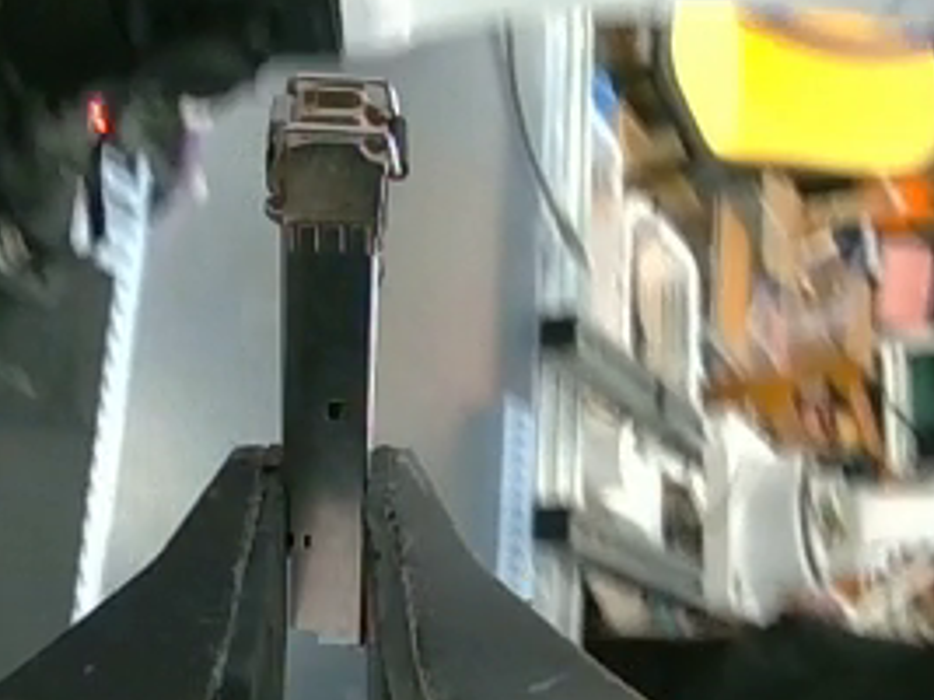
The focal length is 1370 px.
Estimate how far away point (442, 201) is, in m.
0.796
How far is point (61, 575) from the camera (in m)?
0.497
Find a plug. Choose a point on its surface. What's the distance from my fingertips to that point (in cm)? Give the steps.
Where the fingertips would meet: at (323, 479), depth ≈ 14.9 cm
Plug: at (323, 285), depth ≈ 12.1 cm
Ahead = object depth − fingertip depth = 12.1 − 14.9 = -2.8 cm
Right of the fingertips ≈ 0.0 cm
Down from the fingertips ≈ -2.1 cm
Distance = √(ahead² + right² + down²) = √((-2.8)² + 0.0² + (-2.1)²) = 3.5 cm
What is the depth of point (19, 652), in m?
0.474
